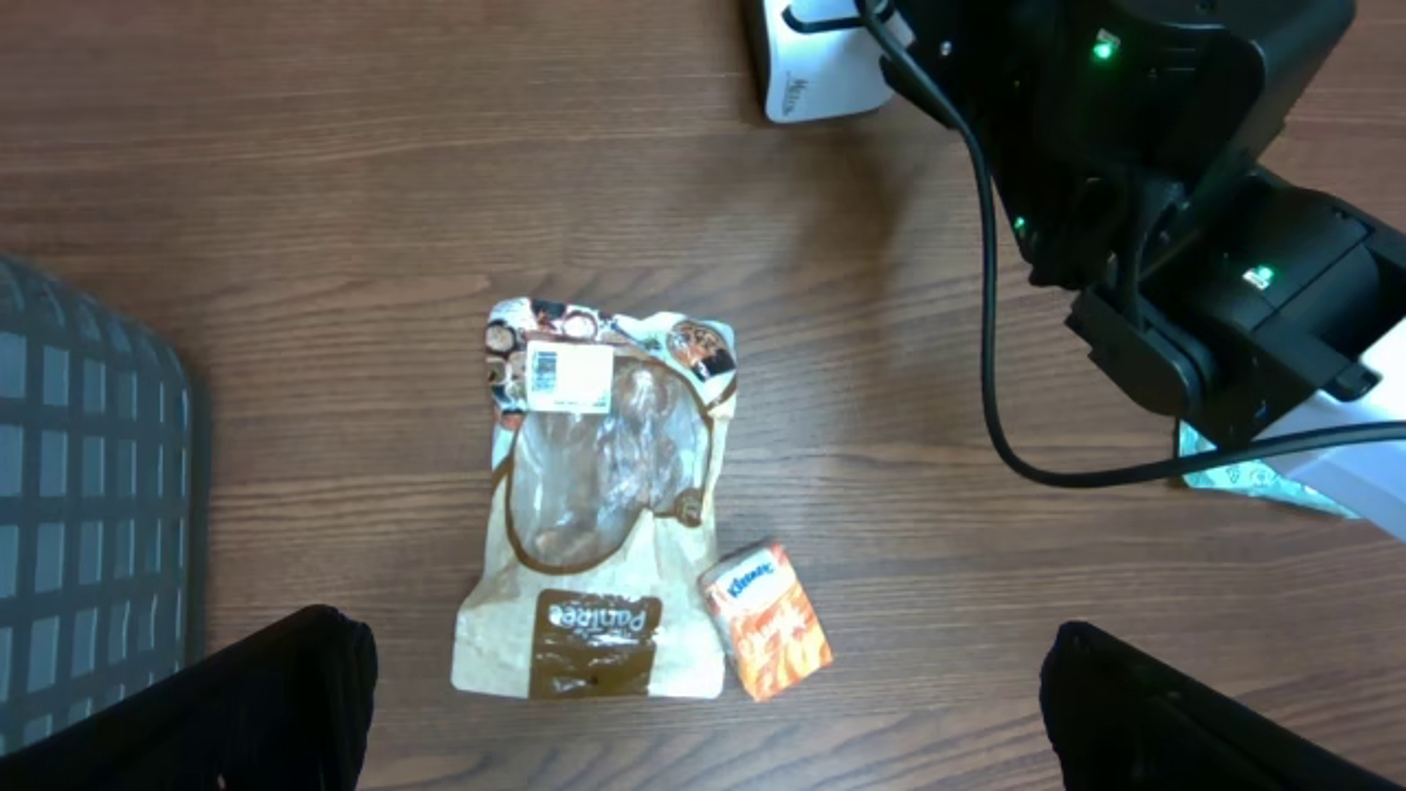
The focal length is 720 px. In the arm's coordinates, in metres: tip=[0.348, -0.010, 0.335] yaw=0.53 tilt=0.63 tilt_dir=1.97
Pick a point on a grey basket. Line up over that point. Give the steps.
Grey basket: pixel (104, 438)
Spot straight below the gripper: (652, 547)
Error right in the image ~ -0.244 m
Error up in the image ~ 0.048 m
Image right, in the arm's axes = (cos(yaw), sin(yaw)) = (cos(0.53), sin(0.53)) = (0.863, 0.506)
Image up, in the arm's axes = (-sin(yaw), cos(yaw)) = (-0.506, 0.863)
Move = error right * image right + error up * image up = -0.244 * (0.863, 0.506) + 0.048 * (-0.506, 0.863) = (-0.235, -0.082) m
Target = tip + move = (0.348, -0.010) + (-0.235, -0.082) = (0.113, -0.092) m
Length of the move = sqrt((-0.235)**2 + (-0.082)**2) = 0.249 m
Lined up before moving (within 0.02 m)? 0.249 >= 0.02, so no
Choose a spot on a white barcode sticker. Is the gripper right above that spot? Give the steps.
White barcode sticker: pixel (567, 365)
Spot straight below the gripper: (652, 547)
Error right in the image ~ -0.051 m
Error up in the image ~ 0.102 m
Image right, in the arm's axes = (cos(yaw), sin(yaw)) = (cos(0.53), sin(0.53)) = (0.863, 0.506)
Image up, in the arm's axes = (-sin(yaw), cos(yaw)) = (-0.506, 0.863)
Move = error right * image right + error up * image up = -0.051 * (0.863, 0.506) + 0.102 * (-0.506, 0.863) = (-0.096, 0.062) m
Target = tip + move = (0.348, -0.010) + (-0.096, 0.062) = (0.252, 0.052) m
Length of the move = sqrt((-0.096)**2 + 0.062**2) = 0.114 m
Lined up (within 0.02 m)? 0.114 >= 0.02, so no
